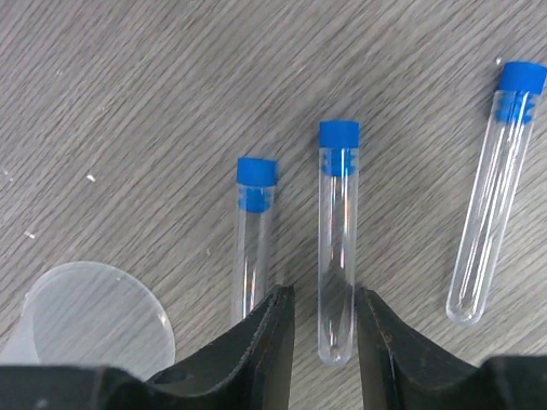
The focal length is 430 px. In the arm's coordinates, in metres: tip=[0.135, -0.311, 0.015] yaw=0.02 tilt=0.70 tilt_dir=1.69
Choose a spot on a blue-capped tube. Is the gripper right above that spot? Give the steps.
Blue-capped tube: pixel (521, 83)
Spot straight below the gripper: (324, 298)
Error right in the image ≈ 0.059 m
Error up in the image ≈ 0.070 m
Image right, in the arm's axes = (cos(yaw), sin(yaw)) = (cos(0.02), sin(0.02)) = (1.000, 0.020)
Image up, in the arm's axes = (-sin(yaw), cos(yaw)) = (-0.020, 1.000)
Move = error right × image right + error up × image up = 0.059 × (1.000, 0.020) + 0.070 × (-0.020, 1.000) = (0.058, 0.071) m
Target = tip + move = (0.135, -0.311) + (0.058, 0.071) = (0.193, -0.240) m
Distance to move = √(0.058² + 0.071²) = 0.092 m
Lined up (within 0.02 m)? 0.092 ≥ 0.02, so no
